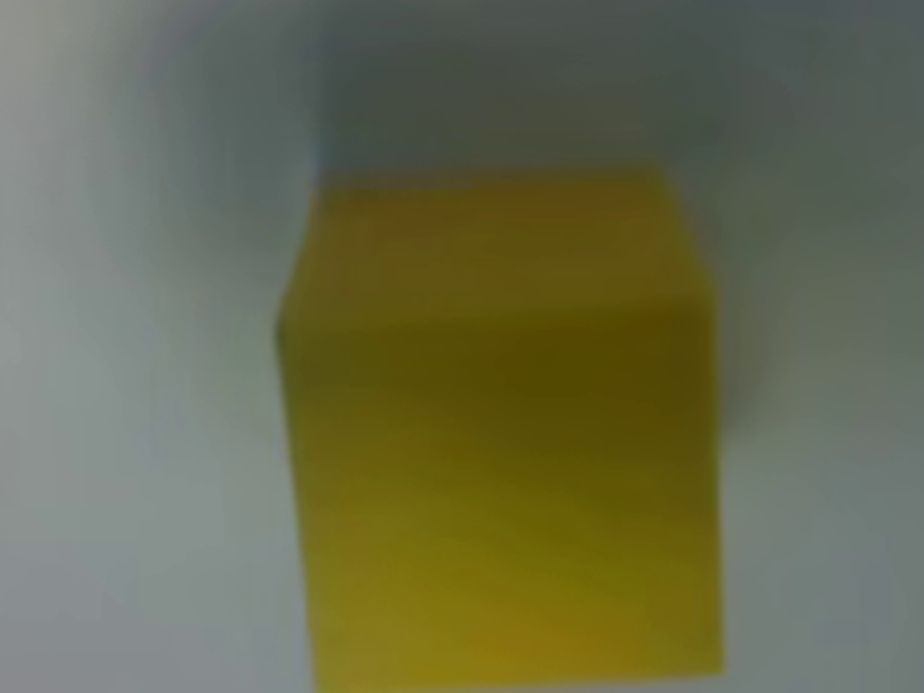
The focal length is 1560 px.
The width of the yellow cube is 41 mm.
The depth at the yellow cube is 151 mm.
